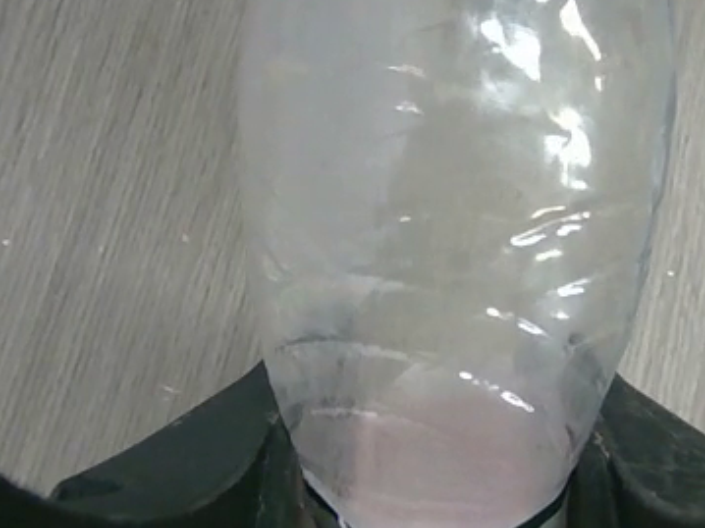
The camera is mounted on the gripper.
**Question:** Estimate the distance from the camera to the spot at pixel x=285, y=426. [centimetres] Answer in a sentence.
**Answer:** The spot at pixel x=285, y=426 sits 9.9cm from the camera.

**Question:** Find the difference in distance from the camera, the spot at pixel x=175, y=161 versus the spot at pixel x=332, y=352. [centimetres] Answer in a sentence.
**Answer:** The spot at pixel x=175, y=161 is farther from the camera than the spot at pixel x=332, y=352 by 17.0cm.

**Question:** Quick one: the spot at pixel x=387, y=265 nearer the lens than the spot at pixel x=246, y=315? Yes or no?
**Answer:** yes

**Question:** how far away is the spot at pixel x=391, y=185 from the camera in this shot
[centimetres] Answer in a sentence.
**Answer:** From the look of it, the spot at pixel x=391, y=185 is 8.5cm from the camera.

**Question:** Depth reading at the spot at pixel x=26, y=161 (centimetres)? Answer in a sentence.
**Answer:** The spot at pixel x=26, y=161 sits 25.4cm from the camera.

